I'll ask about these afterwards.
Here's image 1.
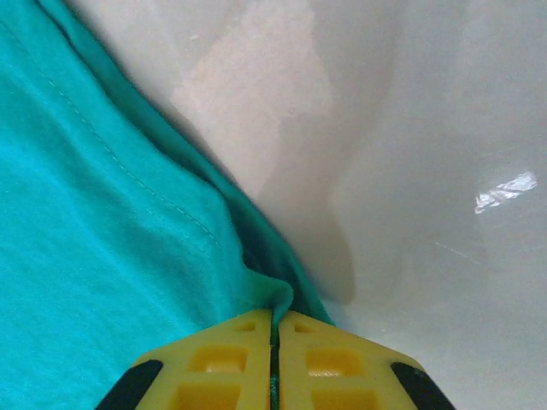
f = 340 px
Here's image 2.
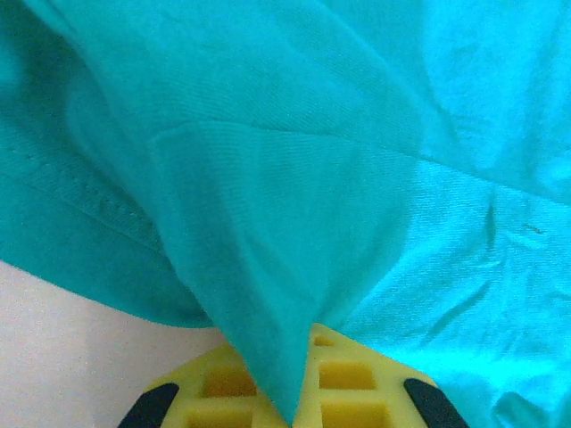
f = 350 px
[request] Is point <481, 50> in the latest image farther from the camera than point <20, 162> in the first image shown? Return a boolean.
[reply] True
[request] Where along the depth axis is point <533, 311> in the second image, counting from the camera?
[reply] 122 mm
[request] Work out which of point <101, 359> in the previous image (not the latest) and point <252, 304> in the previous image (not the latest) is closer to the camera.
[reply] Point <252, 304> in the previous image (not the latest)
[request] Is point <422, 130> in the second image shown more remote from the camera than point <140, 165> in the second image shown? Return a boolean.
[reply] True
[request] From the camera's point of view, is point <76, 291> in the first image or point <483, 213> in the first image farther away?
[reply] Point <76, 291> in the first image
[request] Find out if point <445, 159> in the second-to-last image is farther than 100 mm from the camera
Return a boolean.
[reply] False
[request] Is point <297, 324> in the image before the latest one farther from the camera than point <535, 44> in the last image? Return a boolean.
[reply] False
